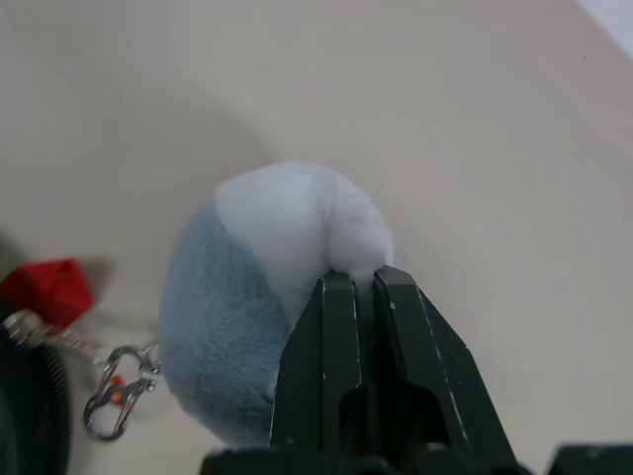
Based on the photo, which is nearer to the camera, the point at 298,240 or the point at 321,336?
the point at 321,336

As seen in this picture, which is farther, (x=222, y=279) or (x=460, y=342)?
(x=222, y=279)

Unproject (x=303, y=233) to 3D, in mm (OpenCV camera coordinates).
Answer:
(-2, -1, 95)

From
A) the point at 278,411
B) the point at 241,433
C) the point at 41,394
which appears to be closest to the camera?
the point at 278,411

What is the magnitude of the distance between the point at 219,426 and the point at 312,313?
4.1cm

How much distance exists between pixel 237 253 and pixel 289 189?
0.069 feet

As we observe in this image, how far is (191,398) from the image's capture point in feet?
0.301

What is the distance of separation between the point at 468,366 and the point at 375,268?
0.105ft

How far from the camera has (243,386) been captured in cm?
8.9

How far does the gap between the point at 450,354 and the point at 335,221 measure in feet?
0.137

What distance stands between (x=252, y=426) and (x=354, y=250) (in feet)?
0.153

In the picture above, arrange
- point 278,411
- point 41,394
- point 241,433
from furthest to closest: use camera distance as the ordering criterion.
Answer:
point 41,394 → point 241,433 → point 278,411

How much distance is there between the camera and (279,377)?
2.49 inches

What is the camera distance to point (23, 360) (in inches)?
5.15

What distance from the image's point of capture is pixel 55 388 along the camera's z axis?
13.7 cm

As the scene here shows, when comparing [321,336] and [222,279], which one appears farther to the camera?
[222,279]

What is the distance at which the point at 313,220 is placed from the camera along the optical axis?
3.78 inches

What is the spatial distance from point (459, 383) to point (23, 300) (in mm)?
147

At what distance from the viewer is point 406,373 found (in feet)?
0.200

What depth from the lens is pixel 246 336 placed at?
91 mm

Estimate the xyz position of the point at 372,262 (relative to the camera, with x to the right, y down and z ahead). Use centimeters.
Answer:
(1.4, 0.6, 9.1)

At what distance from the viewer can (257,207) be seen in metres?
0.099

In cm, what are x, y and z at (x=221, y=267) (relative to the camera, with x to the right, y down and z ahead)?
(-2.2, 0.7, 9.7)
